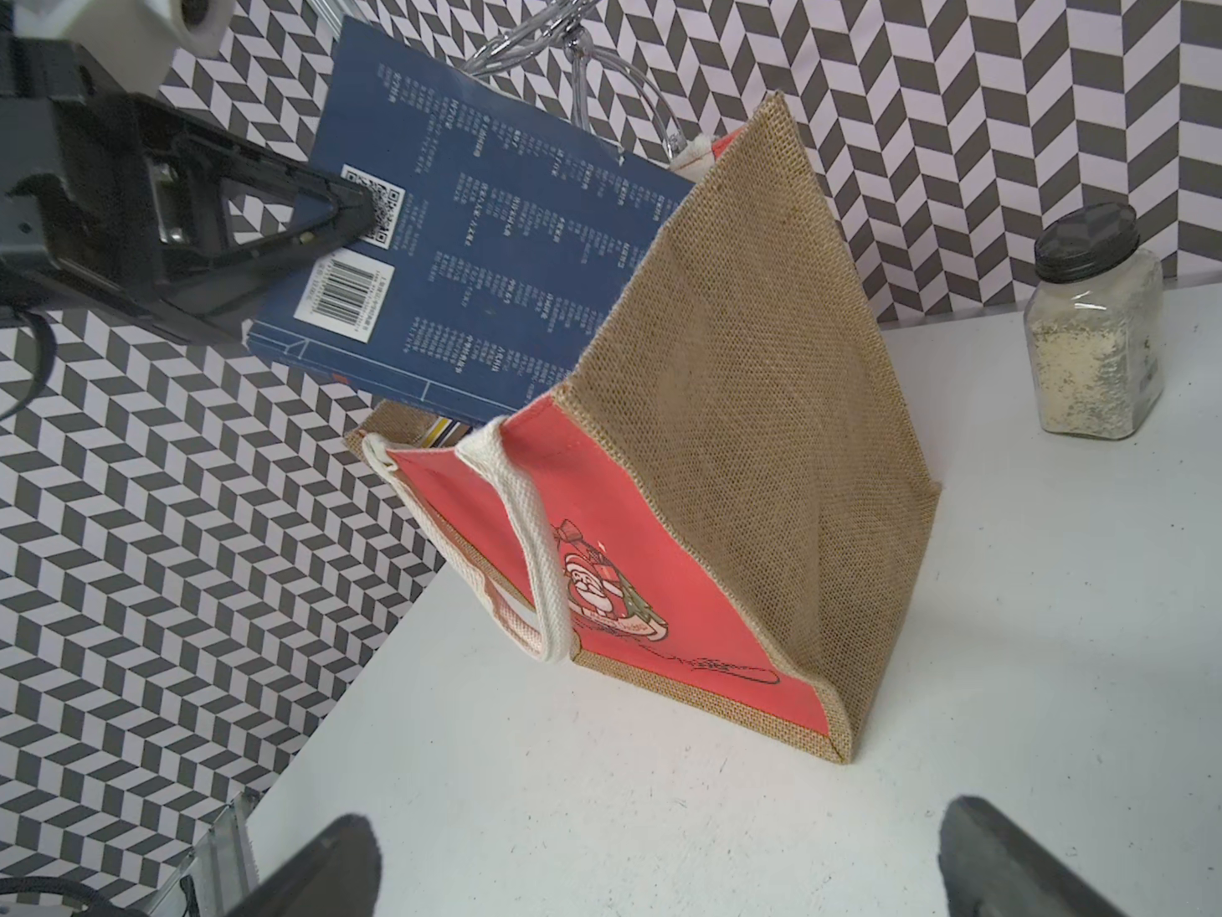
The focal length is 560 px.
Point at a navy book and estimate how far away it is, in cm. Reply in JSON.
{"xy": [474, 257], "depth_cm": 26.5}
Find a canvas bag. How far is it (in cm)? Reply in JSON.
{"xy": [734, 413], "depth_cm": 23.1}
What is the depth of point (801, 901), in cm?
26.8
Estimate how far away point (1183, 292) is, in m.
0.368
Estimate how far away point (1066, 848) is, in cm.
22.7
